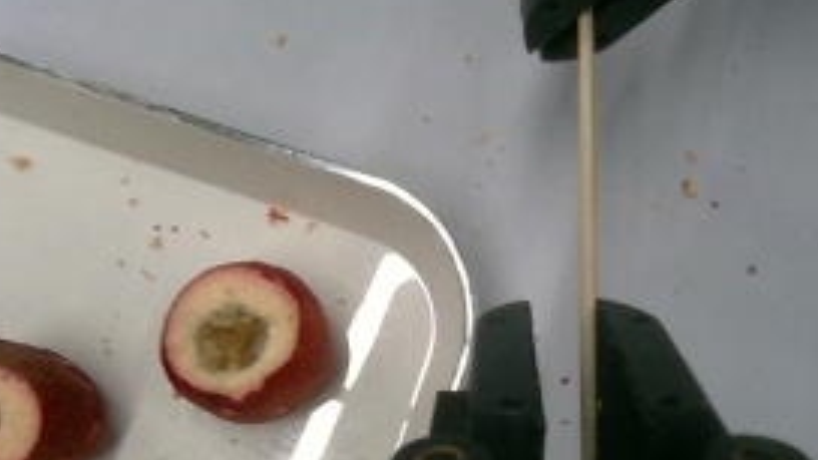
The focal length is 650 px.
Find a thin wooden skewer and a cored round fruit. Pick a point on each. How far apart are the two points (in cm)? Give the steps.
Thin wooden skewer: at (587, 16), depth ≈ 11.2 cm
Cored round fruit: at (248, 347), depth ≈ 12.1 cm
Difference across the image ≈ 8.5 cm
Depth difference = 12.1 - 11.2 = 0.9 cm
Distance = √(difference across the image² + depth difference²) = √(8.5² + 0.9²) = 8.5 cm
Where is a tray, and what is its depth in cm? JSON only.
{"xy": [55, 196], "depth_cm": 14.2}
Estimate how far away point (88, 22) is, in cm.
15.3
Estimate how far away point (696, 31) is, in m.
0.156
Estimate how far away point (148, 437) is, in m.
0.134
